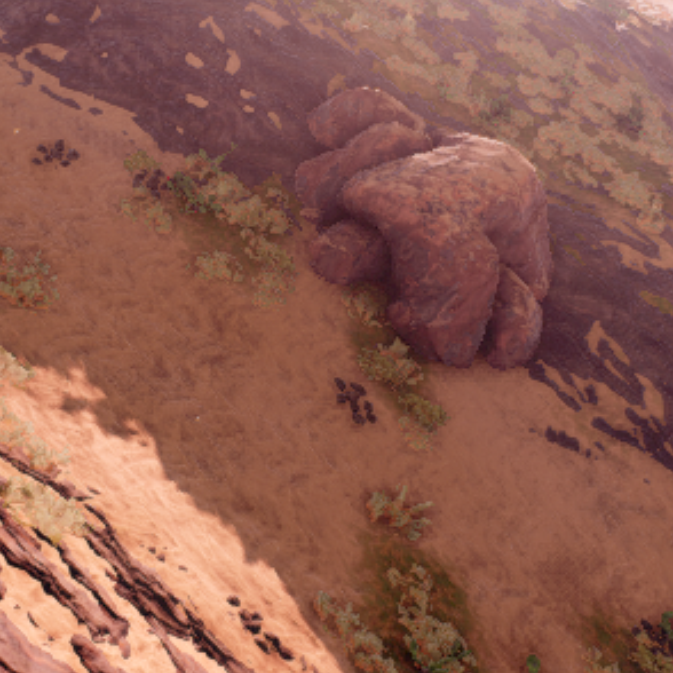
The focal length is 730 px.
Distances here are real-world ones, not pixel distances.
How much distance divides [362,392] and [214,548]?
14.4ft

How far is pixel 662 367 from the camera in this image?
1364 centimetres

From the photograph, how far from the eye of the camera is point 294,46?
1514cm

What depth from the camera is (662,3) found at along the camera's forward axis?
27.3 meters

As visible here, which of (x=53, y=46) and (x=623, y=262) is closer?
(x=53, y=46)

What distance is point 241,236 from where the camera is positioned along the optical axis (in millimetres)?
11741

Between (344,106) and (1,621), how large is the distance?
12.1 m

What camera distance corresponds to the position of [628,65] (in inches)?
877

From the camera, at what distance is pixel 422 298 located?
462 inches

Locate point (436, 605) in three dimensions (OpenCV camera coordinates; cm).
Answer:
(91, 269, 805)

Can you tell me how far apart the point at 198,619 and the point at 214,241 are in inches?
282

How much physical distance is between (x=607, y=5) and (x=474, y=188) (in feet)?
51.2

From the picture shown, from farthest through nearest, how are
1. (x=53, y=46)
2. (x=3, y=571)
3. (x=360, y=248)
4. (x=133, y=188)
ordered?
(x=53, y=46)
(x=360, y=248)
(x=133, y=188)
(x=3, y=571)

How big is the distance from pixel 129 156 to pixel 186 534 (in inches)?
305

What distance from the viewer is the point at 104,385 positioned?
763cm

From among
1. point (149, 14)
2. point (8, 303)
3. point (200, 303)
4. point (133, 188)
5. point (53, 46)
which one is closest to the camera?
point (8, 303)

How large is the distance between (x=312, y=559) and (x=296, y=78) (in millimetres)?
10372

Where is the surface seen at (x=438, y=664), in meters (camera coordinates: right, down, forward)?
(0.80, 2.84, 6.98)

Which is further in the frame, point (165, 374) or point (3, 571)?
point (165, 374)

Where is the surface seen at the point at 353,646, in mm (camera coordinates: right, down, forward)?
(70, 2590, 6575)

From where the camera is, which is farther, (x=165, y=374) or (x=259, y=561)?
(x=165, y=374)

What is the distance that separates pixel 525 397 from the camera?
39.7 feet

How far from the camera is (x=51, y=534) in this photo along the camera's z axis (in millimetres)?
4537
